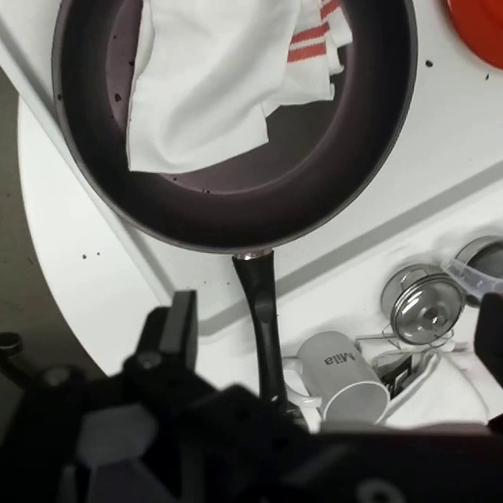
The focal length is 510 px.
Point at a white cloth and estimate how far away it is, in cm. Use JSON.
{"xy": [212, 54], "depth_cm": 44.2}
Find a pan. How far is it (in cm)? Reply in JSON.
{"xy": [233, 208], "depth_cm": 50.5}
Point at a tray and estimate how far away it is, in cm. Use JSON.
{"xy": [494, 123], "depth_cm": 56.1}
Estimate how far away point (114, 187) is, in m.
0.449
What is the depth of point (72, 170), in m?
0.458
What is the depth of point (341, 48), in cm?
48.6
